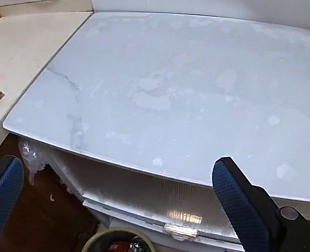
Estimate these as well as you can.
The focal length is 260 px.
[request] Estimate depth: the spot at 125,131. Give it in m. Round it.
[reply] 0.41 m
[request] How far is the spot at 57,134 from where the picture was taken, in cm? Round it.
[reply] 41 cm
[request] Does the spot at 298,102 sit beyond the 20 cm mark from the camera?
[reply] Yes
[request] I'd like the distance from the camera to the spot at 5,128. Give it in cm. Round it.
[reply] 44 cm
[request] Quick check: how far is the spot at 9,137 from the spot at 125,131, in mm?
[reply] 254 mm
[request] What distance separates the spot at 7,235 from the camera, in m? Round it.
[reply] 0.52 m
